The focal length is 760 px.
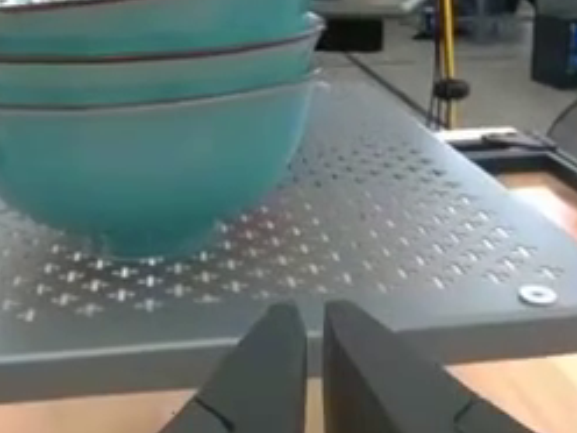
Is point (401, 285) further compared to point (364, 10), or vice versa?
point (364, 10)

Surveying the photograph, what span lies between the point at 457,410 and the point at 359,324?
0.024m

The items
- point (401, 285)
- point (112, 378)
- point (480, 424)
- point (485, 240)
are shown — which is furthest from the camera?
point (485, 240)

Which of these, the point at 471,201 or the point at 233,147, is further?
the point at 471,201

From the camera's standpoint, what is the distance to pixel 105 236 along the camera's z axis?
20.8cm

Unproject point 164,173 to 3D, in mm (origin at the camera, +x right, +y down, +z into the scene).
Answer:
(-32, -11, 192)

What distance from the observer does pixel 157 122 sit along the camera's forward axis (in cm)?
18.4

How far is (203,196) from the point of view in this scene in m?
0.202

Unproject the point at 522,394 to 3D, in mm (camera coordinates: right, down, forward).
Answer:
(133, 102, 442)

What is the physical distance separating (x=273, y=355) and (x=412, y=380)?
0.016 metres

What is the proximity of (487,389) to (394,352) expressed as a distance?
0.379m

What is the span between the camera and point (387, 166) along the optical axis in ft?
1.073

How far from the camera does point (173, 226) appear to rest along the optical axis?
0.207m

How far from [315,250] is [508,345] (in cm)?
6.7

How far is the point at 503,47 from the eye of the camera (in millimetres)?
6341

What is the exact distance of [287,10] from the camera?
19.4 centimetres

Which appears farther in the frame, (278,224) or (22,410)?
(22,410)

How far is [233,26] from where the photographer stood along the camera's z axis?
181 mm

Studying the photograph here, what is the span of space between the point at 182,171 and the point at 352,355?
0.116 m

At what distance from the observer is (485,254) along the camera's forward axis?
23.8cm

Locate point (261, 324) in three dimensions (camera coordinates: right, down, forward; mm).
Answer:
(-4, 14, 96)

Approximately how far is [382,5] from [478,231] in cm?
82.7

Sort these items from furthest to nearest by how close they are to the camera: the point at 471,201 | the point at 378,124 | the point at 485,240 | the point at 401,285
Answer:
1. the point at 378,124
2. the point at 471,201
3. the point at 485,240
4. the point at 401,285
